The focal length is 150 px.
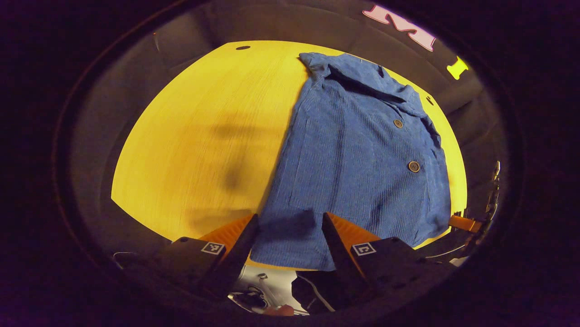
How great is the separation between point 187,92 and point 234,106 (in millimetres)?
162

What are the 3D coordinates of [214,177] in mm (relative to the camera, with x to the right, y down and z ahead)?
(-105, 16, 178)

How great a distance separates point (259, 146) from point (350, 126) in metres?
0.152

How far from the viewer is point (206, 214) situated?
159mm

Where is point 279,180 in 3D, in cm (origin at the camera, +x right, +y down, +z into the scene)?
(-1.5, 1.9, 17.9)

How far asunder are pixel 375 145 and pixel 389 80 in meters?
0.331

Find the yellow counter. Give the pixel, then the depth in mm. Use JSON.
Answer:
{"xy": [204, 136], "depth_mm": 198}

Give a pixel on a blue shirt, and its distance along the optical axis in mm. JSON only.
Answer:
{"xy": [358, 154], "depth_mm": 201}

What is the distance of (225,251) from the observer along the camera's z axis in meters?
0.074

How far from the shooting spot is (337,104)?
236 mm

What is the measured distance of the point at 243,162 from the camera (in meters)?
0.190

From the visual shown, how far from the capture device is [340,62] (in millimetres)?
280

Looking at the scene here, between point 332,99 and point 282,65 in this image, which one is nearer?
point 332,99

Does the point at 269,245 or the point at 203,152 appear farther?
the point at 203,152

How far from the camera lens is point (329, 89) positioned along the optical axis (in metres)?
0.252

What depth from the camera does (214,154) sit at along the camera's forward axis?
0.620 ft

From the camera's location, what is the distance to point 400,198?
173 mm

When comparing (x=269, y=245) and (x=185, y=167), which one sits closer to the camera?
(x=269, y=245)

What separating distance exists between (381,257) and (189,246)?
0.123 metres
